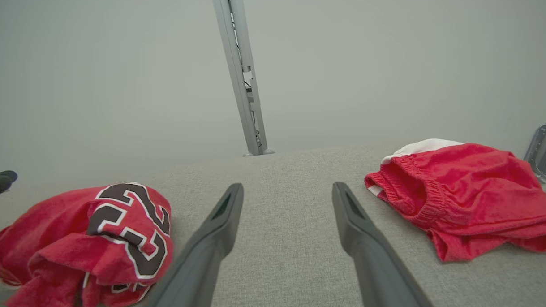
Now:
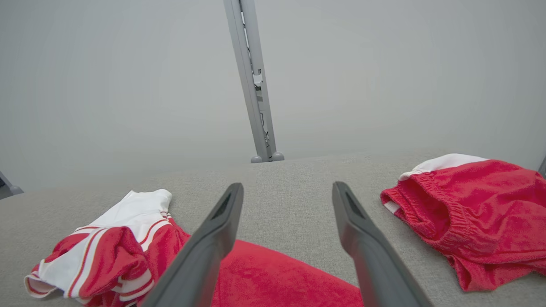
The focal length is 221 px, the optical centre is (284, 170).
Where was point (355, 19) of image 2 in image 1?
[342, 17]
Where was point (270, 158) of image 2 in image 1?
[261, 154]
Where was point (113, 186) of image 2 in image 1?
[102, 180]
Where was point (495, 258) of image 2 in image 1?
[470, 230]
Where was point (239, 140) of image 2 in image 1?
[230, 137]
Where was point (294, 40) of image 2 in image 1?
[282, 37]
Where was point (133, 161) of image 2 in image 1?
[123, 159]
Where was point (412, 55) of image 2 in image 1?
[397, 52]
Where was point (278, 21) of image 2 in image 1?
[266, 18]
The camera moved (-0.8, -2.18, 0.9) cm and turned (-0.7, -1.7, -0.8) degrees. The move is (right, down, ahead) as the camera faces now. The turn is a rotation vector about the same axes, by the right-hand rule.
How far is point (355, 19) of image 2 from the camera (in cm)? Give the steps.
In image 1: (342, 17)
Lens distortion: small
With the camera's turn undone = (342, 17) rotated by (0.7, 1.7, 0.8) degrees = (352, 13)
Disparity in y = 13 - 19 = -6 px, too small to triangulate
Estimated depth ≈ 54.4 cm
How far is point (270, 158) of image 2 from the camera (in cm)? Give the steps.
In image 1: (261, 154)
Lens distortion: small
With the camera's turn undone = (261, 154) rotated by (0.7, 1.7, 0.8) degrees = (268, 151)
Disparity in y = 151 - 158 = -7 px, too small to triangulate
Estimated depth ≈ 76.3 cm
